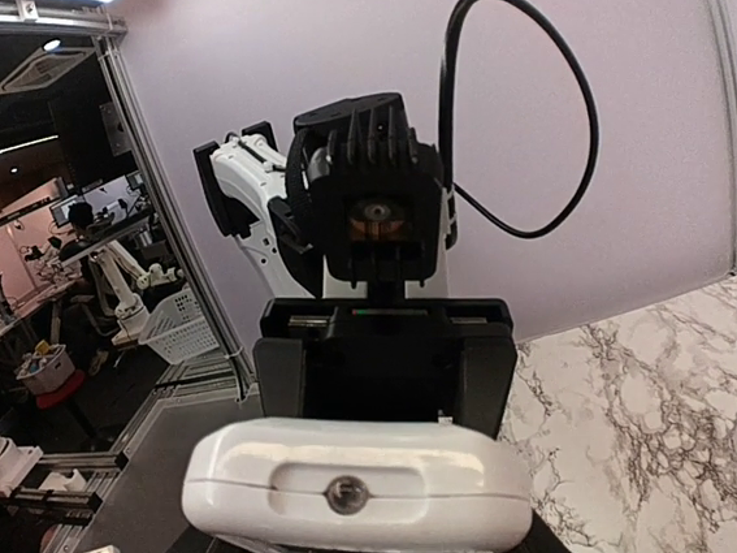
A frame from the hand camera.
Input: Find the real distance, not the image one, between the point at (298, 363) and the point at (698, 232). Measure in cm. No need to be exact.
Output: ~85 centimeters
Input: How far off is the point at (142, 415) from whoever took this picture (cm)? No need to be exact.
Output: ~86 centimeters
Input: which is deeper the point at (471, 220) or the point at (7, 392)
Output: the point at (7, 392)
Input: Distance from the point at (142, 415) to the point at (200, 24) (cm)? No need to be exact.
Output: ~79 centimeters
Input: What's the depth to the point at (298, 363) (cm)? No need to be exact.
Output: ~15 centimeters
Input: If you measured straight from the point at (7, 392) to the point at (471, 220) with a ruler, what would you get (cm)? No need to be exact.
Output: ~311 centimeters
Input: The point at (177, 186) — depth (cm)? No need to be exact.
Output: ~74 centimeters
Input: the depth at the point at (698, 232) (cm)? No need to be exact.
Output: ~69 centimeters
